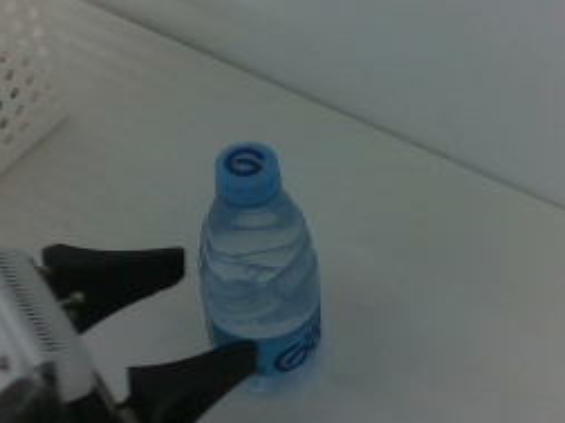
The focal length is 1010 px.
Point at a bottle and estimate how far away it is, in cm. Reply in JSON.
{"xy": [258, 267], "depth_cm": 51.4}
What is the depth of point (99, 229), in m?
0.678
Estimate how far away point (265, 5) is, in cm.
73.5
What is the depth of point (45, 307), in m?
0.417
